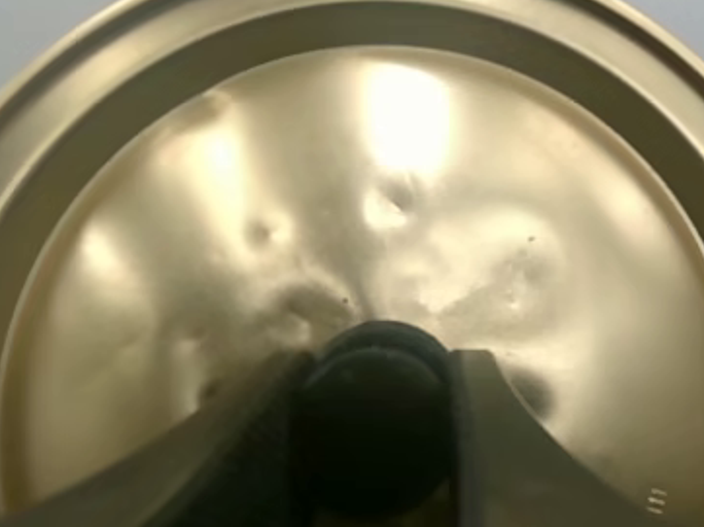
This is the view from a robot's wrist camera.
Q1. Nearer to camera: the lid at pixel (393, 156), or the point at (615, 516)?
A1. point at (615, 516)

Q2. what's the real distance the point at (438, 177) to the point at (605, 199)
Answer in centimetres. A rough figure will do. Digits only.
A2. 4

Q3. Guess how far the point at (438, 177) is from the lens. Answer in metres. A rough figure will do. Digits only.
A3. 0.15

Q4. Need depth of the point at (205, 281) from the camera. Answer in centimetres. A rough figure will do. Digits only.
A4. 15

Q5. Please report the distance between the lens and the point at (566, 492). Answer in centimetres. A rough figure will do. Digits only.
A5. 7

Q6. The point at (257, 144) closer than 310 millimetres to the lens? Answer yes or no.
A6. Yes.

